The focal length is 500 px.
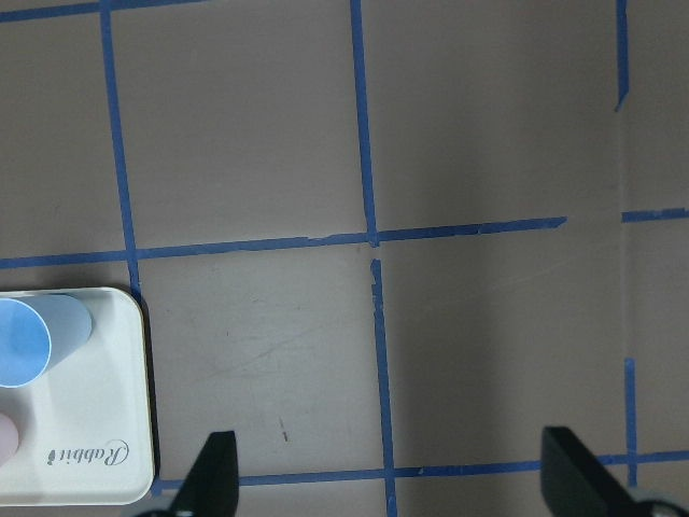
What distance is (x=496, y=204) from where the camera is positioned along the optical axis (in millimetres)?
476

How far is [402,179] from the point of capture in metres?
0.48

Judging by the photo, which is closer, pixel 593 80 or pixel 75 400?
pixel 593 80

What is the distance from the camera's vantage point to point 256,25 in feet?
1.54

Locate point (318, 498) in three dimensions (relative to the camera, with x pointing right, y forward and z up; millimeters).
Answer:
(-30, 508, -242)

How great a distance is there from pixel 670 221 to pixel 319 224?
0.33 meters

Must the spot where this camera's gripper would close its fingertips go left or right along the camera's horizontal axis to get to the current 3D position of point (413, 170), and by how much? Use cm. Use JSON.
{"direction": "right", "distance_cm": 5.1}

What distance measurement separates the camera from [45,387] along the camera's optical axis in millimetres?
505

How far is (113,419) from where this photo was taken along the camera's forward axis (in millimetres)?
506

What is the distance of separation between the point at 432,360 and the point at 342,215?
16.7 centimetres

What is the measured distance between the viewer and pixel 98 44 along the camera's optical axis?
476 millimetres

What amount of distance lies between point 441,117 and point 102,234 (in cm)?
34.8

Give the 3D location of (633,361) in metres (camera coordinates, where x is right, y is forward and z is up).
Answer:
(0.278, 0.485, -0.098)

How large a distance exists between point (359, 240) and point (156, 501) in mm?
340

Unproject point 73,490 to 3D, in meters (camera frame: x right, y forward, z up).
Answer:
(-0.282, 0.513, -0.237)

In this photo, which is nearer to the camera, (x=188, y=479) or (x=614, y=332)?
(x=188, y=479)

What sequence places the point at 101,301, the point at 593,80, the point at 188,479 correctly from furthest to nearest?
the point at 101,301 > the point at 593,80 > the point at 188,479

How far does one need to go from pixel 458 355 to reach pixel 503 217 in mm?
142

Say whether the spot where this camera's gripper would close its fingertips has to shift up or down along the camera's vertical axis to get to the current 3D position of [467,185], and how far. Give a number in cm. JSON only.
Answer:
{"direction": "up", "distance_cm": 12.9}

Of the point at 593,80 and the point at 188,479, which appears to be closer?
the point at 188,479

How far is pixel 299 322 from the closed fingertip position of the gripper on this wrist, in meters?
0.34

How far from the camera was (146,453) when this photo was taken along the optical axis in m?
0.51

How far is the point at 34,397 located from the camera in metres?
0.51

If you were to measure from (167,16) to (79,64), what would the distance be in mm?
97

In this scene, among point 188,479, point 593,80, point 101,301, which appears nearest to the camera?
point 188,479

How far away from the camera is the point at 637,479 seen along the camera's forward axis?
495 millimetres

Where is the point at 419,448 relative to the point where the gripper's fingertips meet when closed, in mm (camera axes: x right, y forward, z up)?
(59, 339, -131)
